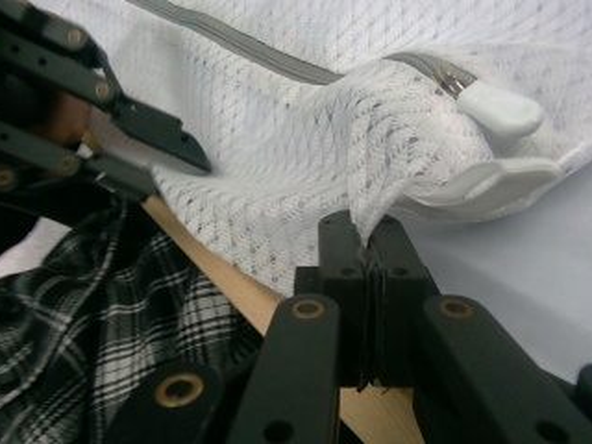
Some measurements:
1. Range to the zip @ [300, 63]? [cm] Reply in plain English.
The zip @ [300, 63] has a depth from the camera of 17.7cm.
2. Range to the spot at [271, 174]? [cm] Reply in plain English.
The spot at [271, 174] has a depth from the camera of 16.2cm.
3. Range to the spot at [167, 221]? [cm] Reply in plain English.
The spot at [167, 221] has a depth from the camera of 22.3cm.
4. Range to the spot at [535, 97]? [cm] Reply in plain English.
The spot at [535, 97] has a depth from the camera of 10.9cm.
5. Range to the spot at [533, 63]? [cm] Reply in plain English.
The spot at [533, 63] has a depth from the camera of 11.1cm.
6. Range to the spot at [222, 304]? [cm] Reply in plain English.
The spot at [222, 304] has a depth from the camera of 24.0cm.
